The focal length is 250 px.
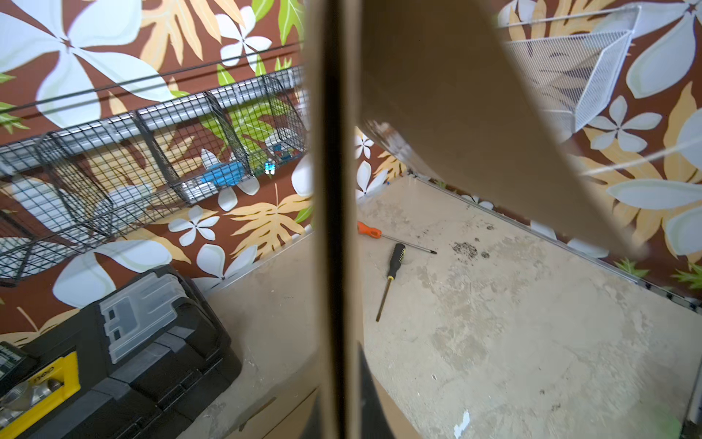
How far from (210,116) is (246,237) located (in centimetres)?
29.2

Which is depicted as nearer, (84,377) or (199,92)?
(84,377)

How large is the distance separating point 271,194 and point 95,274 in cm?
37.7

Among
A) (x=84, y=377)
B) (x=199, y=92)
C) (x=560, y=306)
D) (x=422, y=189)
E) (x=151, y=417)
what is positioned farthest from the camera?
(x=422, y=189)

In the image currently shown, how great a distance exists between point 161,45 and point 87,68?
106 mm

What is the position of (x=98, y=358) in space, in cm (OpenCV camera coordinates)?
(-33.2, 17.7, 32.5)

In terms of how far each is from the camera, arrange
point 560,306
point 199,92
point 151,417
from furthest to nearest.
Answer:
point 560,306
point 199,92
point 151,417

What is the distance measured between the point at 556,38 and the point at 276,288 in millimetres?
763

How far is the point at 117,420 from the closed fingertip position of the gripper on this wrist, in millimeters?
412

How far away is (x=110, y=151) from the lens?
0.42 m

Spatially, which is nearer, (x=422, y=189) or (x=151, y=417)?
(x=151, y=417)

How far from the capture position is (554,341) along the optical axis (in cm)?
43.5

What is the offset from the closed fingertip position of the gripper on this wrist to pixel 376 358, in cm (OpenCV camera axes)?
(5.1, 19.6, 35.7)

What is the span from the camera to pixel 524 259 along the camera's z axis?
56.9 cm

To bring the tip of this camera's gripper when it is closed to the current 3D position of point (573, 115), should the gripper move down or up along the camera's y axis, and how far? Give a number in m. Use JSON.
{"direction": "up", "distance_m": 0.200}

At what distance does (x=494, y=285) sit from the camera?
0.53 metres

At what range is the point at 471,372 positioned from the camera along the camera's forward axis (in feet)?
1.37

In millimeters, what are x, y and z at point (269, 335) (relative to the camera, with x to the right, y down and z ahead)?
(-165, 233, 511)

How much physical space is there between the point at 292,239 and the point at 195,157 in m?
0.34

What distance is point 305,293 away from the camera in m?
0.58

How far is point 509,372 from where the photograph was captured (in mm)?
409

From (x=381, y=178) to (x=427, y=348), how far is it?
564 mm

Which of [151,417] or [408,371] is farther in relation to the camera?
[408,371]

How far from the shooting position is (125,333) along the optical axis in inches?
13.58

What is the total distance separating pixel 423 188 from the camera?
82.5 cm

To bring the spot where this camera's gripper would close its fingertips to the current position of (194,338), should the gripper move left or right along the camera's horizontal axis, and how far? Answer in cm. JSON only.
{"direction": "left", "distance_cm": 22.5}

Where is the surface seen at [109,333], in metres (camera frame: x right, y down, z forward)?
(-0.340, 0.157, 0.349)
